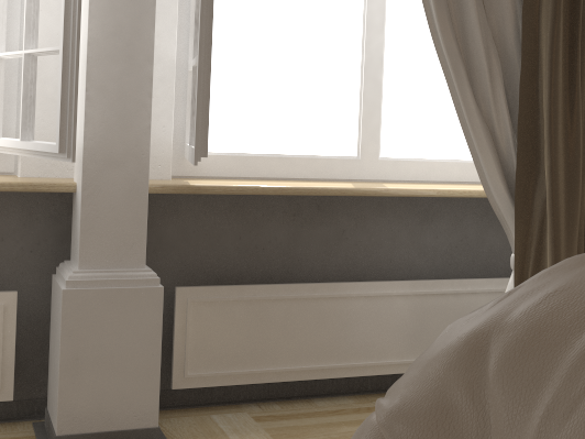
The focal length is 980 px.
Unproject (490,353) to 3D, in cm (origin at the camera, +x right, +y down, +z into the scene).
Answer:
(18, 12, 86)

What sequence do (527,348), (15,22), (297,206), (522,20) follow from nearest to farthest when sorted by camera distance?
(527,348), (522,20), (15,22), (297,206)

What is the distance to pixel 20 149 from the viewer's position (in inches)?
124

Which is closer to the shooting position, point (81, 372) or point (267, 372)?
point (81, 372)

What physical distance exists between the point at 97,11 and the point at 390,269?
1.51 metres

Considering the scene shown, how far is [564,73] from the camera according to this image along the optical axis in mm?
3026

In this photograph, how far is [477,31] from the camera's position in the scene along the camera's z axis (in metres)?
2.98

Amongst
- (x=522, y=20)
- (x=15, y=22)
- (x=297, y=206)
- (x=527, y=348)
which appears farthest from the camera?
(x=297, y=206)

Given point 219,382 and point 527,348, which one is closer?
point 527,348

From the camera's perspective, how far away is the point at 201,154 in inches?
116

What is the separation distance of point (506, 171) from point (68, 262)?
1.43 metres

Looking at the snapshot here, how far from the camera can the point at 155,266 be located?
3499 mm

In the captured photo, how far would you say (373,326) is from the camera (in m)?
3.67

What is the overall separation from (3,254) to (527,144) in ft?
5.73

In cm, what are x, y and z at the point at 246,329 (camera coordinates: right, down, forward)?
(-16, 38, 351)

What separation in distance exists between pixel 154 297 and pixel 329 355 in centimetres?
82

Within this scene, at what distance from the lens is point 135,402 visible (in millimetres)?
3103

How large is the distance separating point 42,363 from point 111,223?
2.11 feet

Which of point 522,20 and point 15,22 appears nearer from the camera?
point 522,20

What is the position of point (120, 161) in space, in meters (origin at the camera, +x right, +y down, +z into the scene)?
(-0.53, -0.18, 3.06)

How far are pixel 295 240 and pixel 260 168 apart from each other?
0.99ft

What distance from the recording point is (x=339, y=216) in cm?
370

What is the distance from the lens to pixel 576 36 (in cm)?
301
